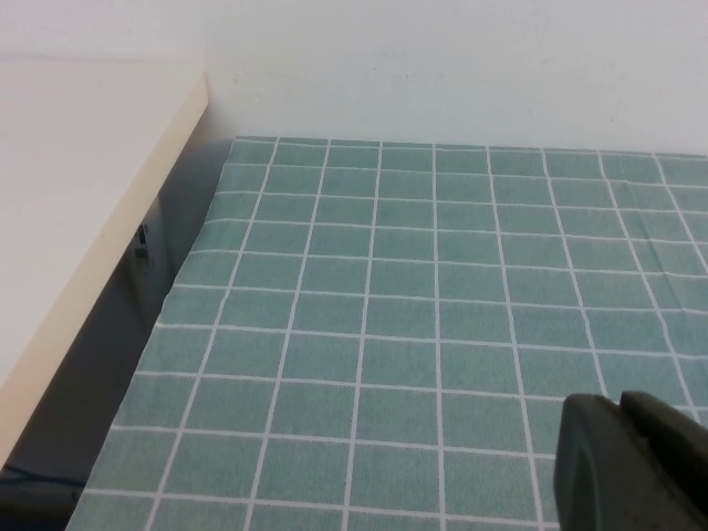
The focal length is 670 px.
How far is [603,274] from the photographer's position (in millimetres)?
471

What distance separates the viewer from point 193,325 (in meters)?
0.43

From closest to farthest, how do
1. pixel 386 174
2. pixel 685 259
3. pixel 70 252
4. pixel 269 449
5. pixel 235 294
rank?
pixel 269 449 → pixel 70 252 → pixel 235 294 → pixel 685 259 → pixel 386 174

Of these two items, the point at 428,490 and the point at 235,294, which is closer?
the point at 428,490

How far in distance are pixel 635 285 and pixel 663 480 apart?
407 mm

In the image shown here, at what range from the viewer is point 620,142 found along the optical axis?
59.7 cm

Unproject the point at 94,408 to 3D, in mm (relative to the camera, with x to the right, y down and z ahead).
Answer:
(-207, 107, 535)

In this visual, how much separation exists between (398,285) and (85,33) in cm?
35.9

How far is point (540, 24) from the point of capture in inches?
21.30

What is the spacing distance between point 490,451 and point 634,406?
0.863ft

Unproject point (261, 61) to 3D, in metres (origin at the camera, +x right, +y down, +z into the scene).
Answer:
(-0.081, -0.183, 0.581)

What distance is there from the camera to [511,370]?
1.319ft

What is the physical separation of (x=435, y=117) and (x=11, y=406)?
415 mm

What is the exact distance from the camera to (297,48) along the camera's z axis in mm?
571

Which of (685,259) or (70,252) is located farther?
(685,259)

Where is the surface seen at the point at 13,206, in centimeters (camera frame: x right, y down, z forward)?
(-21.6, -4.3, 42.7)

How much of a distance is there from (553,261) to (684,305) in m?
0.09

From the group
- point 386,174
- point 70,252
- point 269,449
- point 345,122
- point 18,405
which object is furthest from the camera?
point 345,122

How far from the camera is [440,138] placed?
610 millimetres

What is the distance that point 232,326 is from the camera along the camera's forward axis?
1.405ft

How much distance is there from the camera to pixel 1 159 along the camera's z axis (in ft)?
1.54

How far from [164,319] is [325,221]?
5.82 inches
